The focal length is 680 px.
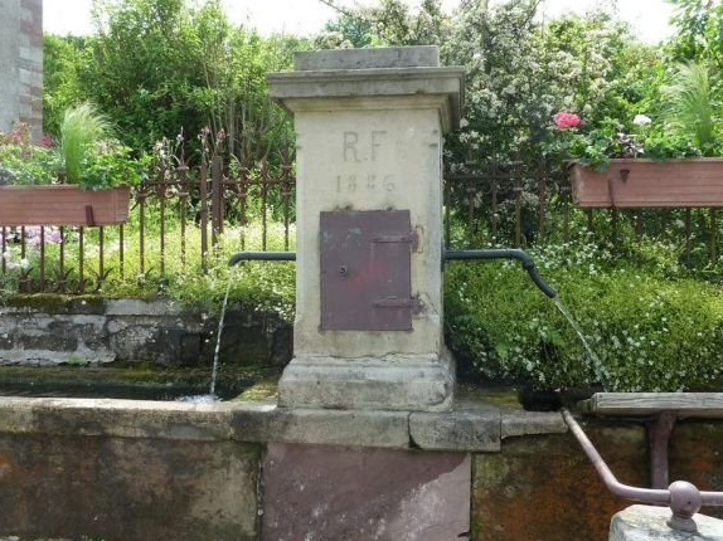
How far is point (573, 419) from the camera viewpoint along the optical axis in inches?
98.2

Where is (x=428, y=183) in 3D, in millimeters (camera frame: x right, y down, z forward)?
(265, -346, 2669)

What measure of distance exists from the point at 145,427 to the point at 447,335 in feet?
5.02

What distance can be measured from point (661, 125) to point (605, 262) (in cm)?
153

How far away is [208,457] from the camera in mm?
2697

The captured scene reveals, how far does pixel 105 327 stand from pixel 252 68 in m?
10.1

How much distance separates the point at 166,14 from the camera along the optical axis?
13103mm

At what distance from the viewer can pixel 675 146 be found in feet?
11.9

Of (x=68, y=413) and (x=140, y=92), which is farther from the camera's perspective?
(x=140, y=92)

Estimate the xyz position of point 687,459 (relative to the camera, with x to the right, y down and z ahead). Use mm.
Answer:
(1200, 698, 2520)

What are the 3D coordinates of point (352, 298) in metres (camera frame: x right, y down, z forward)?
(-0.04, 0.11, 2.71)

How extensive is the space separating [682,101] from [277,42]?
11813 millimetres

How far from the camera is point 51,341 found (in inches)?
165

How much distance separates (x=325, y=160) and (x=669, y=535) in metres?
1.84

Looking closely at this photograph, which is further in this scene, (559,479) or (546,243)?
(546,243)

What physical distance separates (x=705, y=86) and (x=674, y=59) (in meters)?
2.20

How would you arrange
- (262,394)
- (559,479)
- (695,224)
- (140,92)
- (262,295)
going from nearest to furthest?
1. (559,479)
2. (262,394)
3. (262,295)
4. (695,224)
5. (140,92)

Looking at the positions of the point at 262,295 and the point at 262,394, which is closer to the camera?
the point at 262,394

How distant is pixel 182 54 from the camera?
13.0m

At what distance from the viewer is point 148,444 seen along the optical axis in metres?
2.72

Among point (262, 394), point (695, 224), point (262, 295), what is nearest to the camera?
point (262, 394)

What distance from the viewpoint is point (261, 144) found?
13199mm

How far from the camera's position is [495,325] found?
10.9ft
